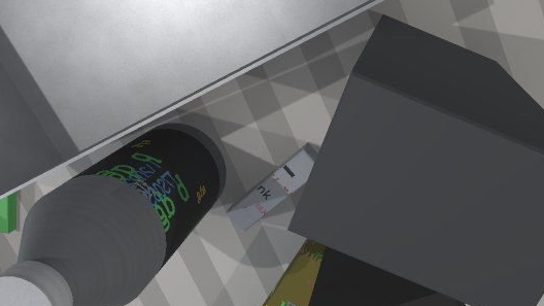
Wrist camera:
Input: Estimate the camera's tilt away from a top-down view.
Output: 21 deg
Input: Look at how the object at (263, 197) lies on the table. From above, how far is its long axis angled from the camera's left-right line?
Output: 42 deg
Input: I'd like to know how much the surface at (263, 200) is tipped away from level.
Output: 0 deg
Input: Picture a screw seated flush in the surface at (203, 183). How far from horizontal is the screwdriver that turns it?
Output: 0 deg
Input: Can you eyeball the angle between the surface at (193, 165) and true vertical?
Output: 0 deg
